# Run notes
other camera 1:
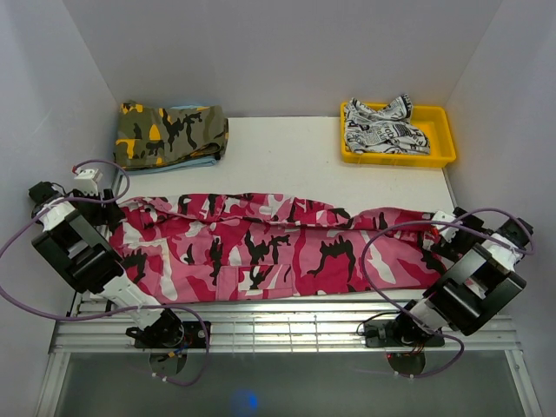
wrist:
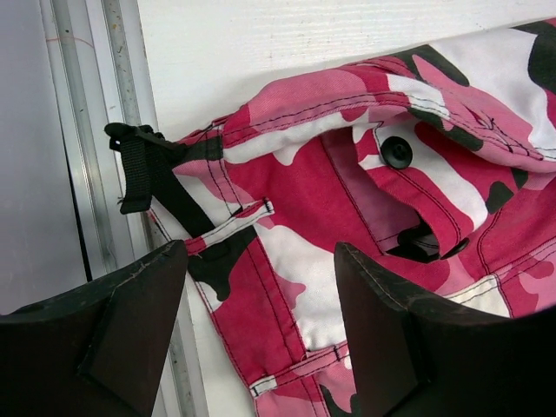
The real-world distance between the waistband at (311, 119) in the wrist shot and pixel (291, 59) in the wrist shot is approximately 4 inches.
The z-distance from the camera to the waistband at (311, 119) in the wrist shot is 5 inches.
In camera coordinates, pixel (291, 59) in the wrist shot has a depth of 8 inches.
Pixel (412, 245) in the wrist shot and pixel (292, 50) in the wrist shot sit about 5 inches from each other.
